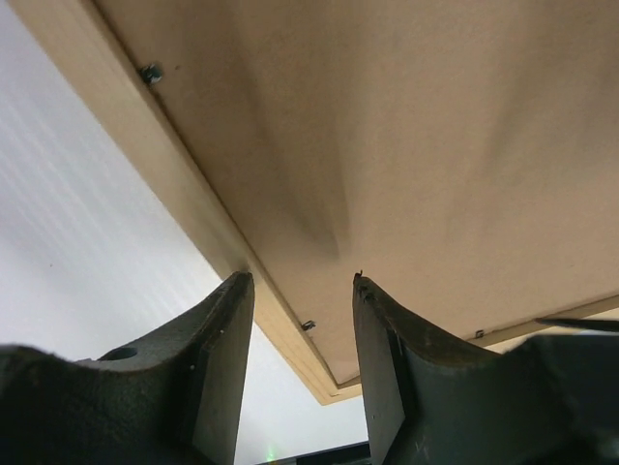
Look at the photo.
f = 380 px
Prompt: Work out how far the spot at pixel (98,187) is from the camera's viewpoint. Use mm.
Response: Roughly 132 mm

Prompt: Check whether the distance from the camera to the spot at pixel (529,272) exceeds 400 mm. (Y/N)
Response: N

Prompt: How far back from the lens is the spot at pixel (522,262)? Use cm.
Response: Roughly 18.1 cm

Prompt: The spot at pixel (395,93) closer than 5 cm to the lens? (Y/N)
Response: N

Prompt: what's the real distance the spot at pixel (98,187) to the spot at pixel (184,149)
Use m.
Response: Roughly 0.037 m

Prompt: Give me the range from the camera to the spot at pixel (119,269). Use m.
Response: Roughly 0.159 m

